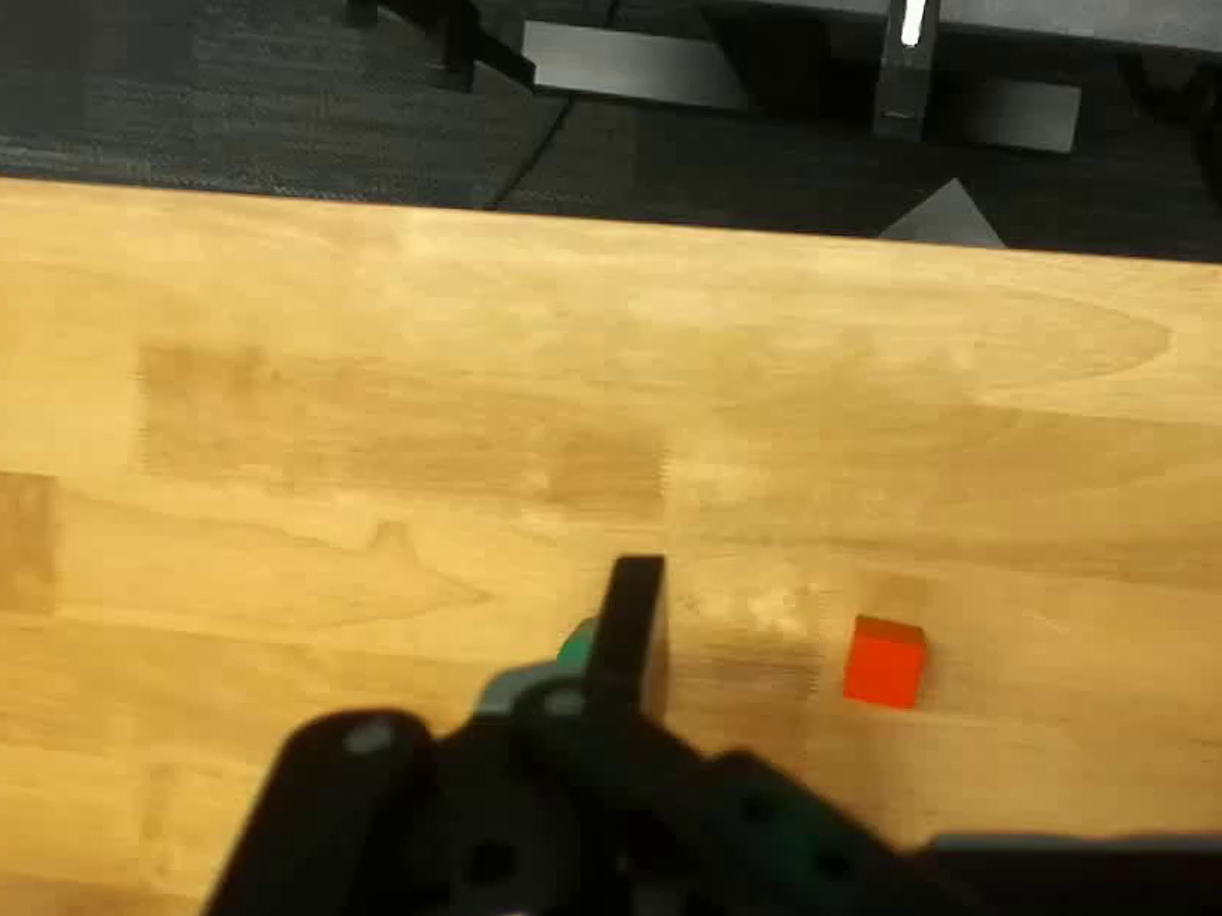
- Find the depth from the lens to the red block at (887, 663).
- Its depth is about 50.2 cm.
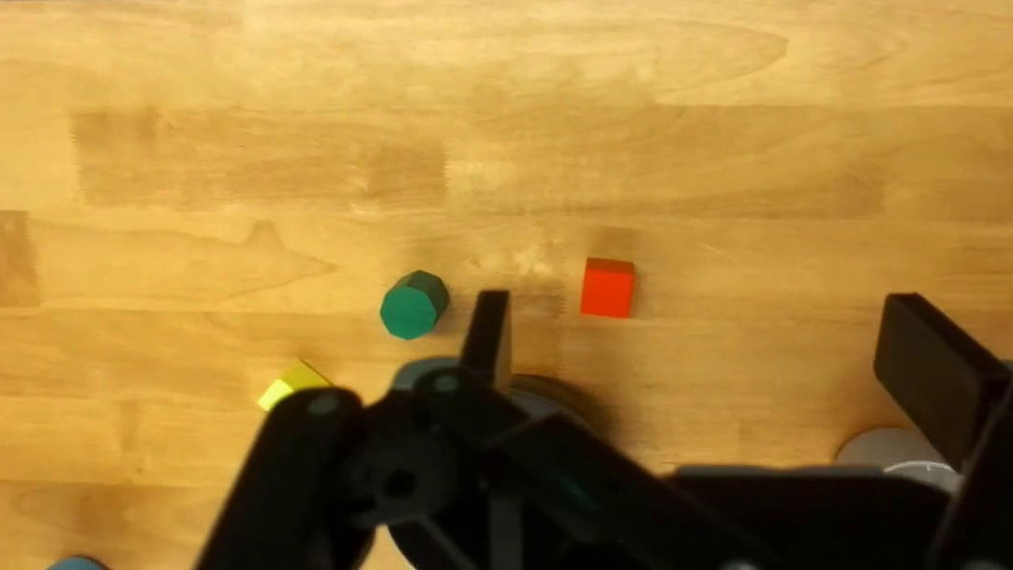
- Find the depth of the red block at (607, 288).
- Its depth is about 45.8 cm.
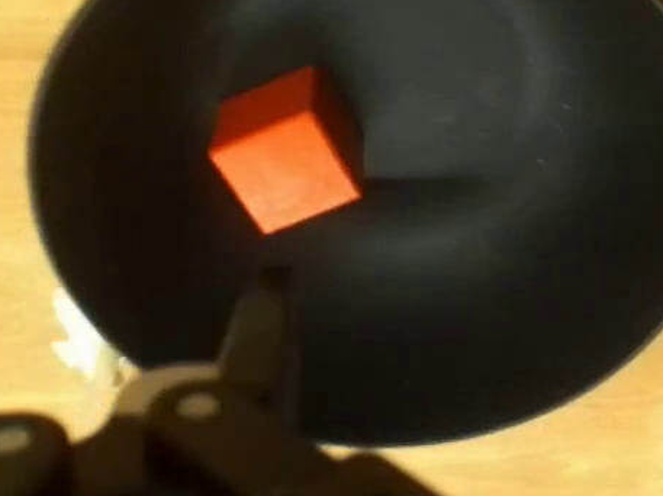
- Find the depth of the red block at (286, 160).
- Its depth is about 28.3 cm.
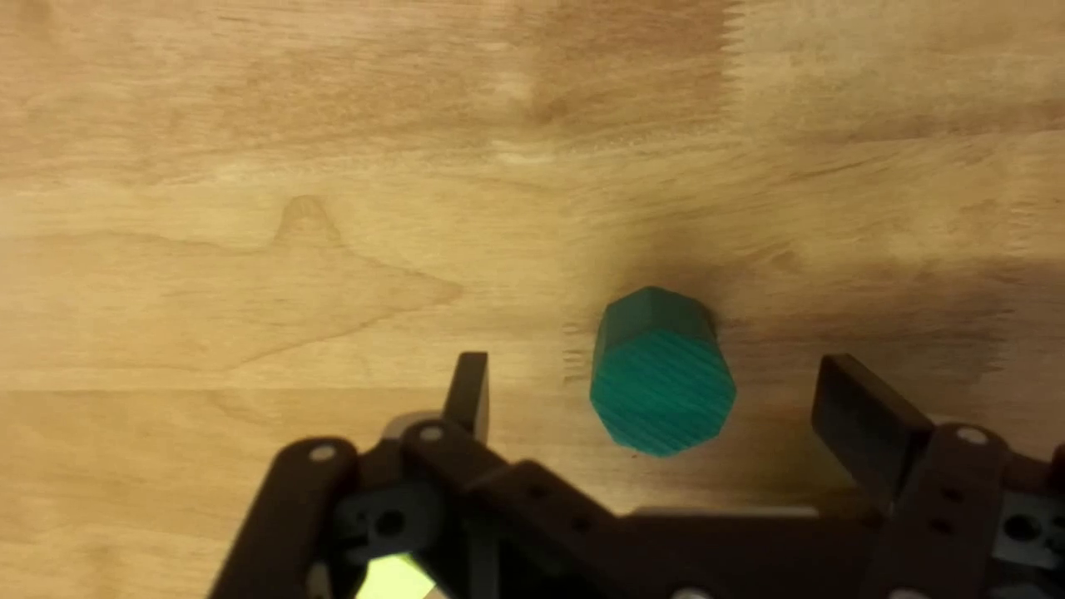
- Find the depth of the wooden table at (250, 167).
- Its depth is about 20.2 cm.
